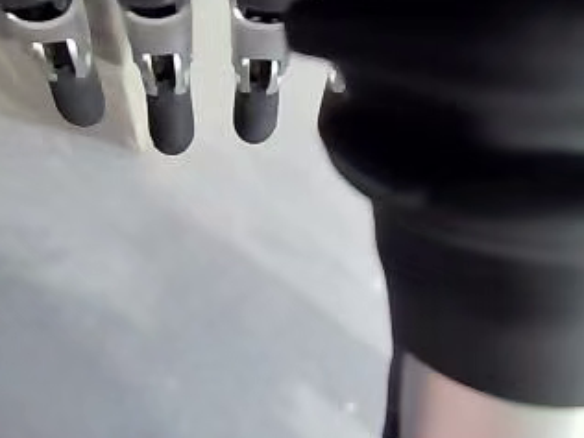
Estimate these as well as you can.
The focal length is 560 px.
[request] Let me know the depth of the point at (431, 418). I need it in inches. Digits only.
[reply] 3.3
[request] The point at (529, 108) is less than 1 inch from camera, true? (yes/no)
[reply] No.
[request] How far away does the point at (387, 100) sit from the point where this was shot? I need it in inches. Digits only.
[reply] 2.6
